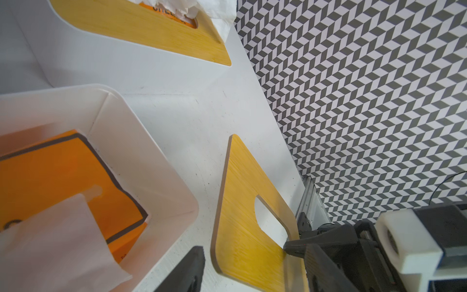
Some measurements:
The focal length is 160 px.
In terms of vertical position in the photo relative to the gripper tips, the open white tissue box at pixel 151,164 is further up.
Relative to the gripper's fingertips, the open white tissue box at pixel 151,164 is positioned 0.10 m left, 0.01 m up and 0.08 m forward.
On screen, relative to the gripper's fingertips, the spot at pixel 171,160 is higher.
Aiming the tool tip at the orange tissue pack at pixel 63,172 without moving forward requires 0.13 m left and 0.03 m up.
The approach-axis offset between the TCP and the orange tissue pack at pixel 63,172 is 0.03 m.
